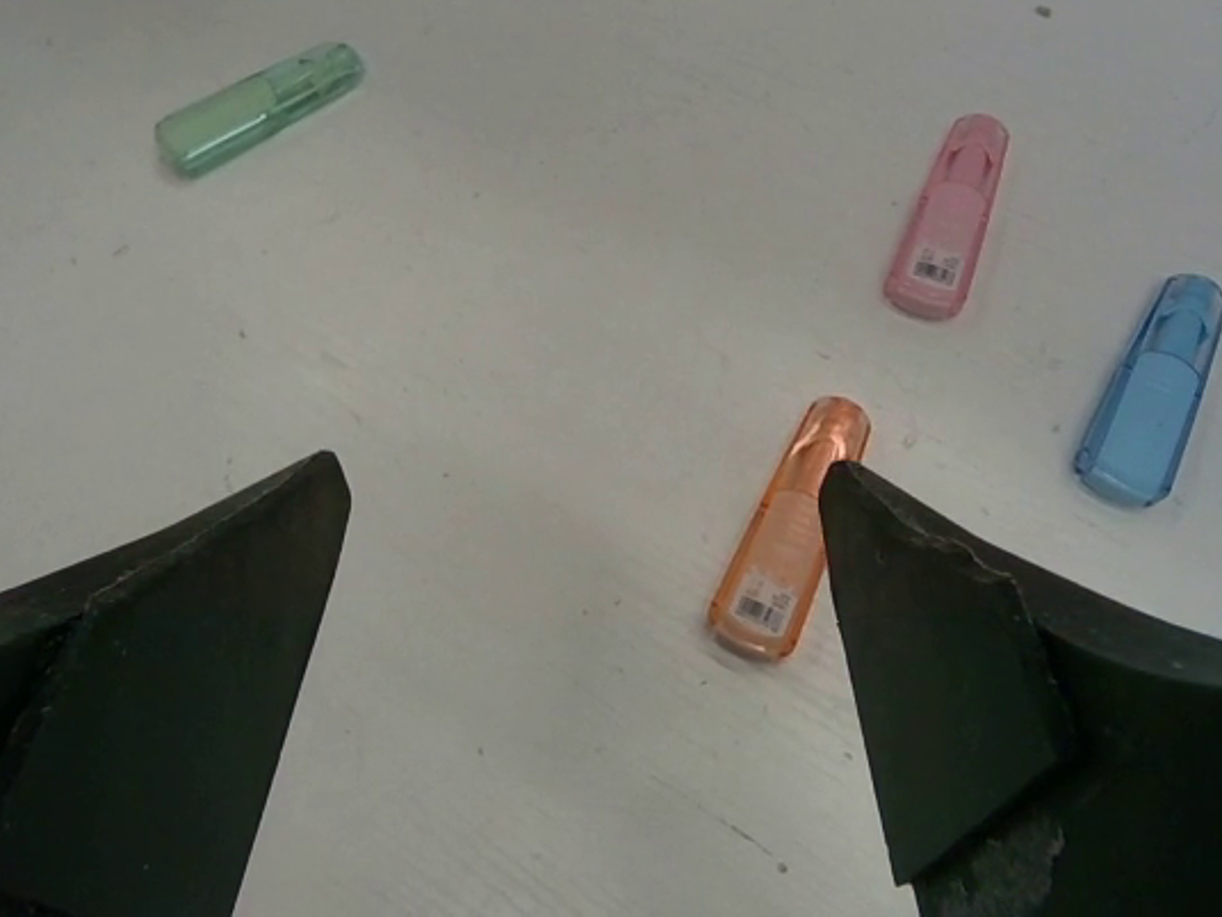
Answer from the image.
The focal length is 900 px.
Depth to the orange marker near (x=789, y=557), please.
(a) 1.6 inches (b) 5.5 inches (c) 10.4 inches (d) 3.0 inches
(c) 10.4 inches
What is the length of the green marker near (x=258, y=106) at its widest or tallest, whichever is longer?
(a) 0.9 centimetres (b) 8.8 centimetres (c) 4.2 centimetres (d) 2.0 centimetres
(b) 8.8 centimetres
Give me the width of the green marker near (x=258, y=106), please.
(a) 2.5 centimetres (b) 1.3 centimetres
(a) 2.5 centimetres
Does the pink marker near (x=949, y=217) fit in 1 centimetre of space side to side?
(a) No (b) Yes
(a) No
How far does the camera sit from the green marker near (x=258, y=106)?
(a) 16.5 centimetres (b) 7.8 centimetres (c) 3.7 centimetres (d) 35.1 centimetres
(d) 35.1 centimetres
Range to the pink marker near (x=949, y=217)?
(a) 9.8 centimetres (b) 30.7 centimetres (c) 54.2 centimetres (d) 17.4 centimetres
(b) 30.7 centimetres
